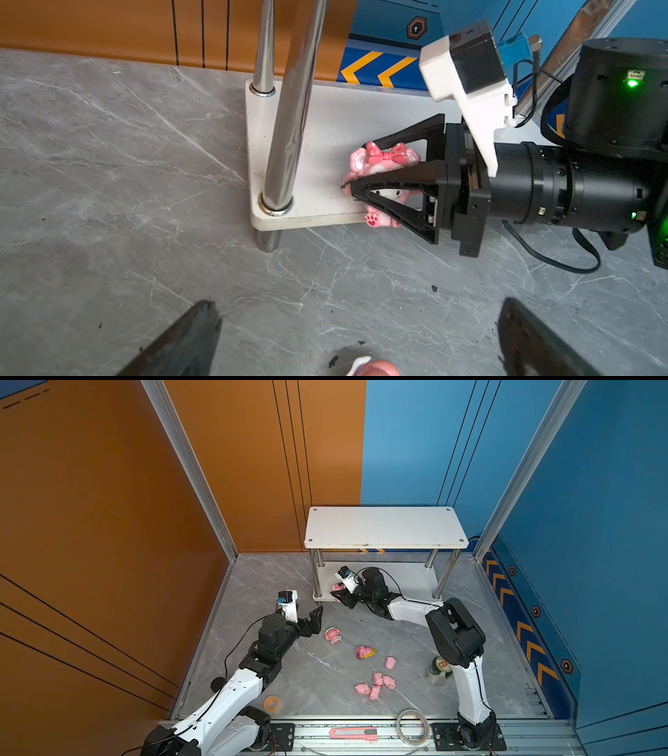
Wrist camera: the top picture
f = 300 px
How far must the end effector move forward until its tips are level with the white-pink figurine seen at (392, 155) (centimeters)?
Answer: 16.9 centimeters
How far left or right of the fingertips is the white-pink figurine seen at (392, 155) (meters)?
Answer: 0.033 meters right
